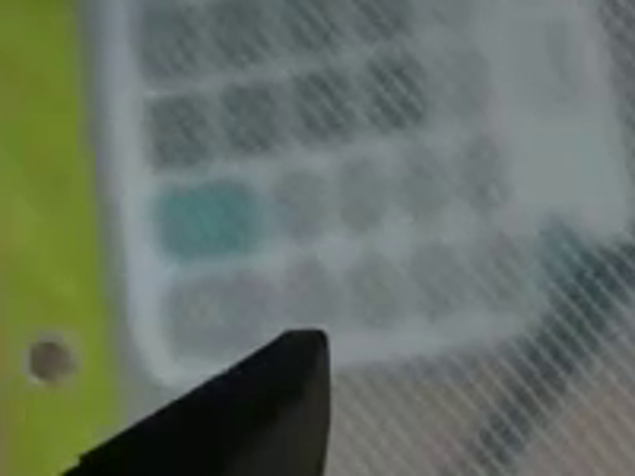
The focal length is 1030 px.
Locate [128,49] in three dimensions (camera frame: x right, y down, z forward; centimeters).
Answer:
(-4.6, -4.8, 26.7)

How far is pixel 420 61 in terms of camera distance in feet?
0.865

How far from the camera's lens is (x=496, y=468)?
24.3 cm

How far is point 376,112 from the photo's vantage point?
0.858 ft

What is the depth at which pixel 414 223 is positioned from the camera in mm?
255

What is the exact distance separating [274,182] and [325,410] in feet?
0.506

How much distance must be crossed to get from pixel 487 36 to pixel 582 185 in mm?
47

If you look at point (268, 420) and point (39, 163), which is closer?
point (268, 420)

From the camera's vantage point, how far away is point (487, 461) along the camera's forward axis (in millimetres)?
243

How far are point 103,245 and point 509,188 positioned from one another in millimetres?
100

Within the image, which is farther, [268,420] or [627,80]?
[627,80]

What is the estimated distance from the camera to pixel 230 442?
8.0 cm

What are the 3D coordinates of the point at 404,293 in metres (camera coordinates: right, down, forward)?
(0.022, 0.013, 0.252)

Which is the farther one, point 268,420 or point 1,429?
point 1,429

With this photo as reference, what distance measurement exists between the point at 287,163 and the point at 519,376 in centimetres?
7.7

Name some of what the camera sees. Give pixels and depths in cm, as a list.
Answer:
- calculator (417, 90): 26.2 cm
- pen (496, 442): 24.4 cm

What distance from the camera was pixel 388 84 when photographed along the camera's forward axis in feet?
0.862

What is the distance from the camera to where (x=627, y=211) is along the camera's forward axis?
254 millimetres
